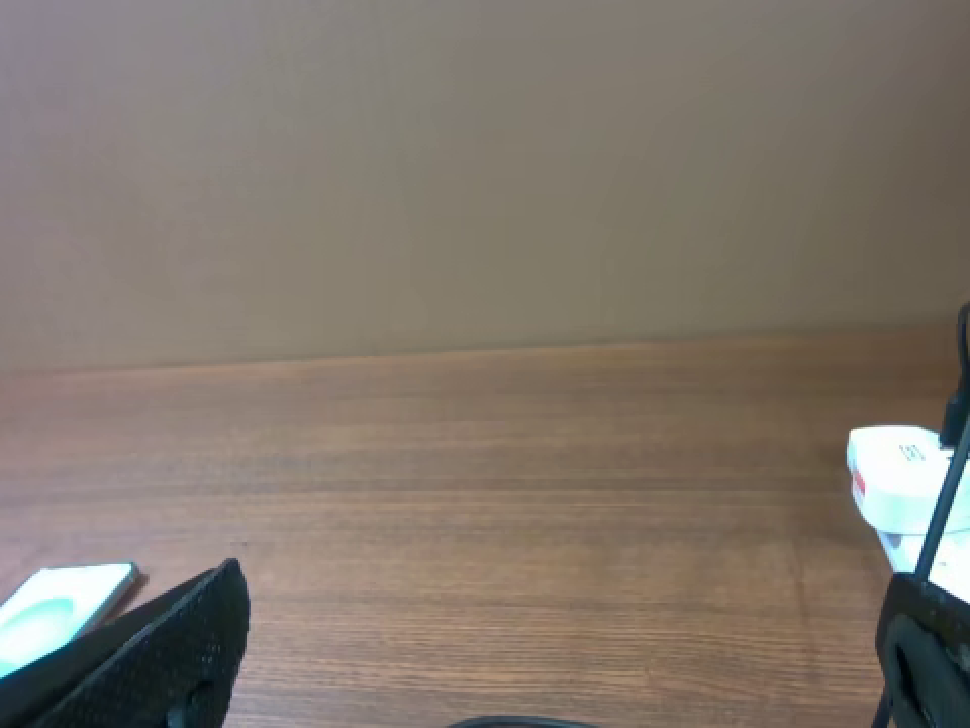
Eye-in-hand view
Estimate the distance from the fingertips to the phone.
Approx. 41 centimetres.
